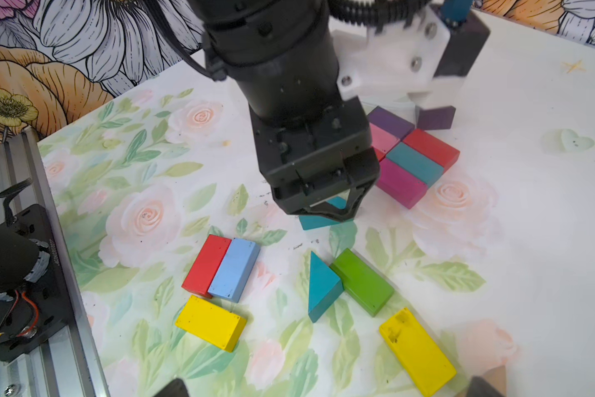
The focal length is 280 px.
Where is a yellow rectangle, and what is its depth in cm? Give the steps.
Position in the image: (209, 322)
Edge pixels: (182, 308), (239, 337)
Apparent size = sqrt((239 - 182)^2 + (337 - 308)^2) = 64 px
Real size ≈ 6.2 cm
Distance from the camera = focal length * real size / apparent size = 280 * 6.2 / 64 = 27.1 cm
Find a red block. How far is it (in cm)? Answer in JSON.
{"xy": [205, 266], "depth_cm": 28.5}
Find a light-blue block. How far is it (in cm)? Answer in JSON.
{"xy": [233, 268], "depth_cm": 28.0}
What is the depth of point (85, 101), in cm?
51.0
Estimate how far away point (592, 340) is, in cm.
22.4
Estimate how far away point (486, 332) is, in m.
0.237
